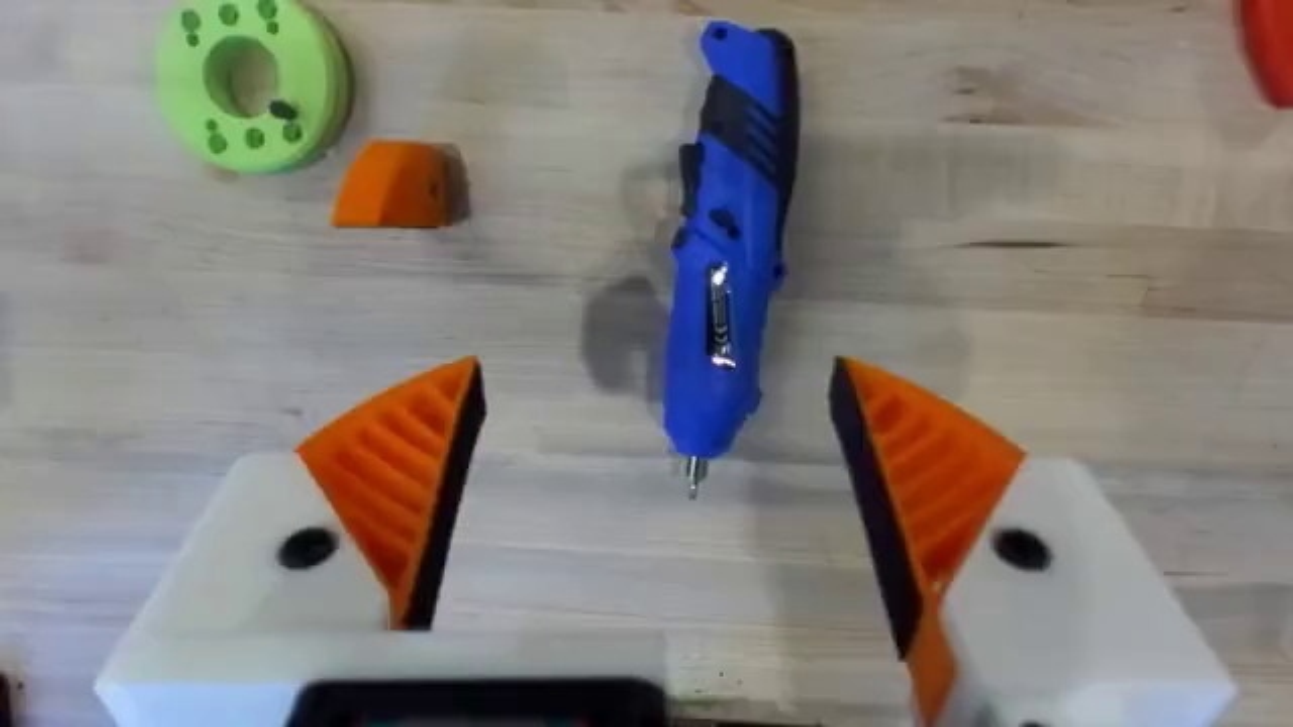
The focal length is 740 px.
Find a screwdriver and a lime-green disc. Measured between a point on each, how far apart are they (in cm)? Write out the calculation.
Screwdriver: at (730, 241), depth ≈ 33.8 cm
Lime-green disc: at (255, 81), depth ≈ 37.0 cm
Offset in the image plane ≈ 24.9 cm
Depth offset = 37.0 - 33.8 = 3.2 cm
Distance = √(offset in the image plane² + depth offset²) = √(24.9² + 3.2²) = 25.1 cm
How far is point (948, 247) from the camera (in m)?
0.375
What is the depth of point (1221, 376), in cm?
38.2
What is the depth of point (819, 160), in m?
0.370
